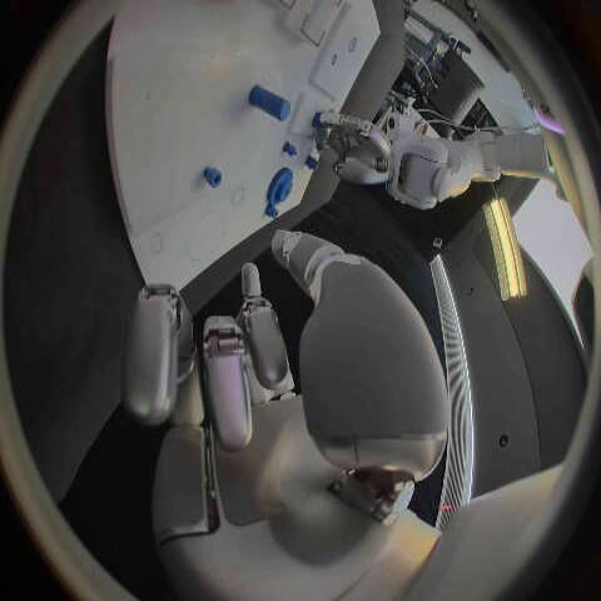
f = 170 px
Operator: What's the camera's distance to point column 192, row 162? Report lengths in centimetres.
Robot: 10.6 centimetres.
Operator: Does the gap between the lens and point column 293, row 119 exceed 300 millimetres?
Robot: No.
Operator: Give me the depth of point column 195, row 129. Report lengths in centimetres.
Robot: 8.9 centimetres.
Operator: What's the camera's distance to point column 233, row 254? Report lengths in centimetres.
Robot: 30.3 centimetres.
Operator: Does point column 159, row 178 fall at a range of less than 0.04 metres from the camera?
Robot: No.
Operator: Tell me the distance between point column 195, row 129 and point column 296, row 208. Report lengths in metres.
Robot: 0.386 metres.
